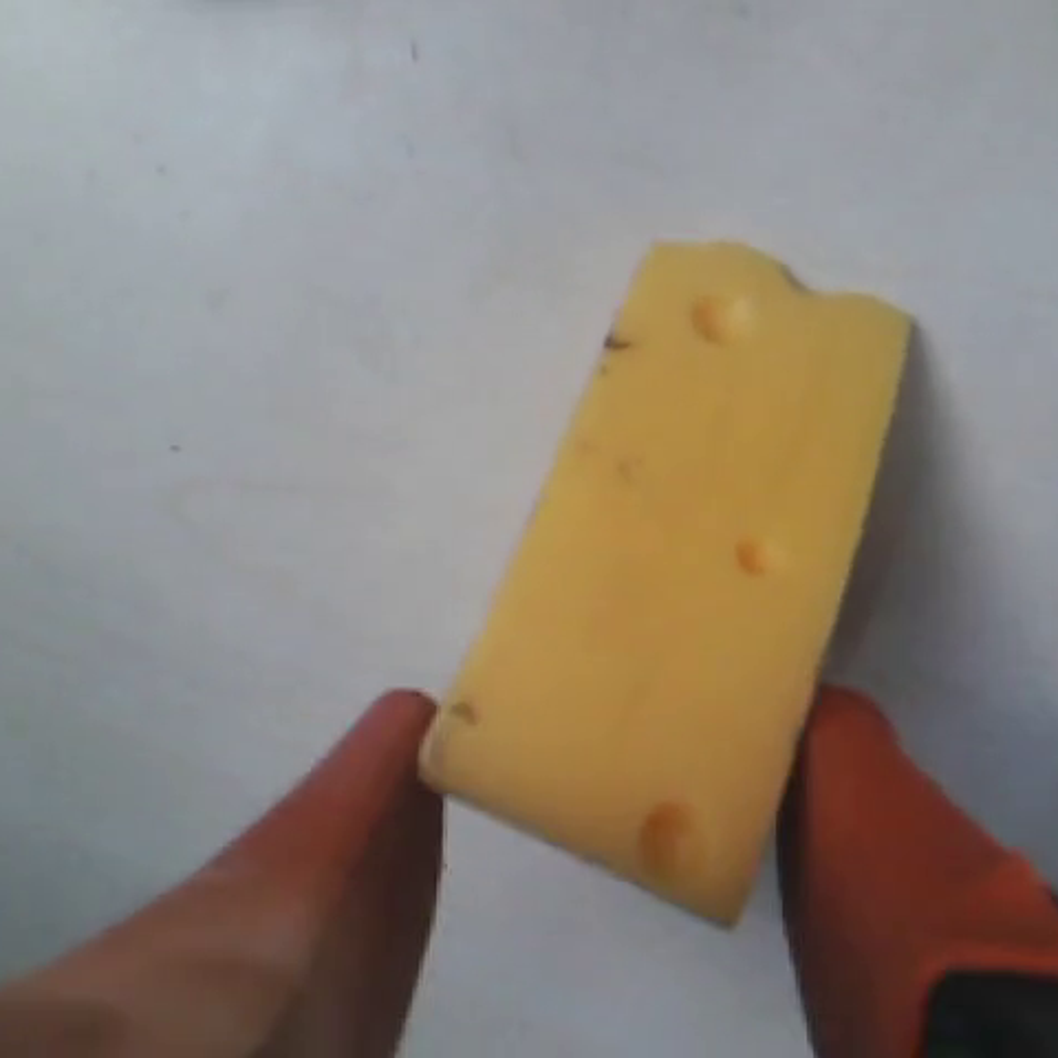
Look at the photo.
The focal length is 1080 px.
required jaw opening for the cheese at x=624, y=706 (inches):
1.3
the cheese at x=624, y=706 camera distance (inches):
4.1
